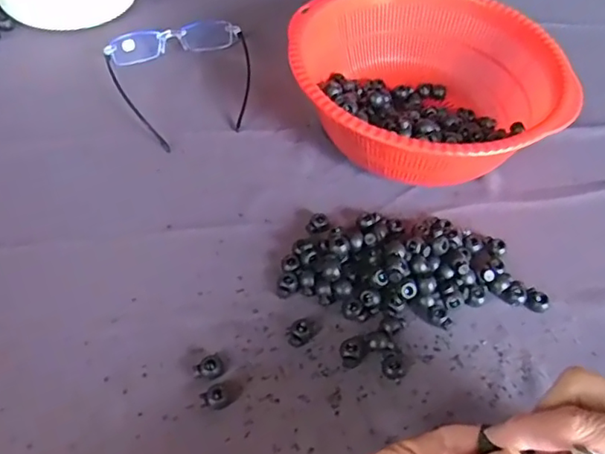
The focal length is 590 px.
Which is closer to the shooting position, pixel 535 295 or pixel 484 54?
pixel 535 295

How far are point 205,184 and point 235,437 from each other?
21.8cm

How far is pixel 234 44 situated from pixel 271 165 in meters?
0.172

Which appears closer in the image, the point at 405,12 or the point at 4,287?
the point at 4,287

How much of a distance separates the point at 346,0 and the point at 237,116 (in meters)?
0.149

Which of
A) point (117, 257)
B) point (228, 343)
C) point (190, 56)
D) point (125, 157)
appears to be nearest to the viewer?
point (228, 343)

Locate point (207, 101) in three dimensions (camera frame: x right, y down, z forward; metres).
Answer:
(-0.091, -0.122, 0.578)

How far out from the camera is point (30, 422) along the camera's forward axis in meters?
0.383

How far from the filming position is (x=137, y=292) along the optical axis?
17.41 inches

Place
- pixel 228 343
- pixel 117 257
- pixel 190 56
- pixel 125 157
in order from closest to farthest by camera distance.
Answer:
1. pixel 228 343
2. pixel 117 257
3. pixel 125 157
4. pixel 190 56

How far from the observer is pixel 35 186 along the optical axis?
0.509m

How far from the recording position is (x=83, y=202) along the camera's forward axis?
1.643ft

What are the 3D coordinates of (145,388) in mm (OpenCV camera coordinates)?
(-103, 106, 398)

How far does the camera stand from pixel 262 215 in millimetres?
494

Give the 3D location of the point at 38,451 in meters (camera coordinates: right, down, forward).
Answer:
(-0.160, 0.136, 0.373)

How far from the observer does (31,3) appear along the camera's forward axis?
24.62 inches

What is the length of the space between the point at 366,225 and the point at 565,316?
0.550 ft

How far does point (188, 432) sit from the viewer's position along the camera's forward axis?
38.2 centimetres

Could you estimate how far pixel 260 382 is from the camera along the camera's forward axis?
1.330 feet

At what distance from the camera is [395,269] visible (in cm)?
42.6

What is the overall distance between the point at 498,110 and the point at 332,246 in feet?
0.771

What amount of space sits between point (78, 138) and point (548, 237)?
41.9 cm
